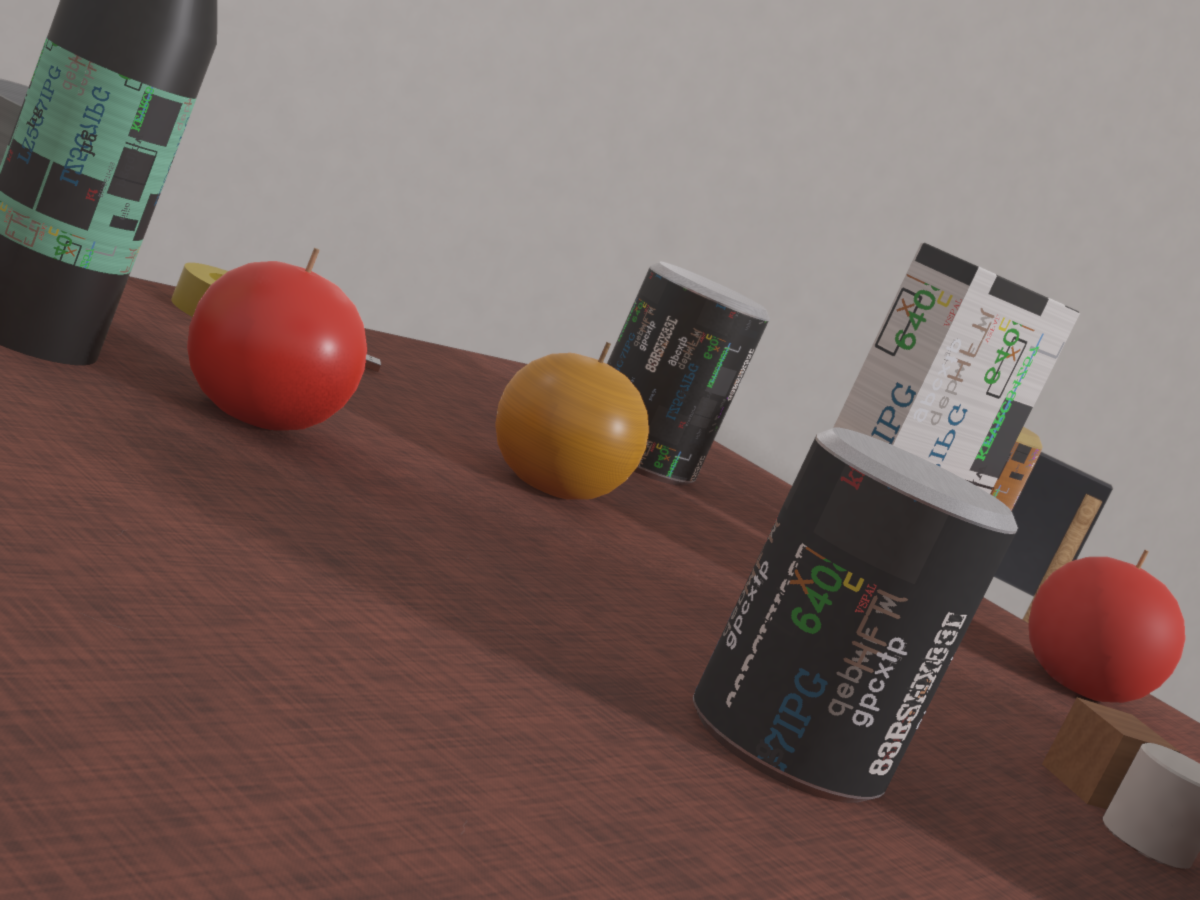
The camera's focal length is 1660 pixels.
Roughly how far is the cylinder at (1159, 807) from the can at (851, 616) in the actual scene? (in m) Return JSON.
Answer: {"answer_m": 0.192}
Is the can at (851, 616) at a shallower depth than the block at (1097, 750)? Return JSON.
Answer: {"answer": true}
Estimate the camera's range to the cylinder at (1159, 807). (in m) Return JSON.
Answer: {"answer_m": 0.644}
I need the actual distance from the point at (35, 389) to the block at (1097, 750), not the on-screen one. (in m) Return JSON.
Answer: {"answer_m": 0.444}
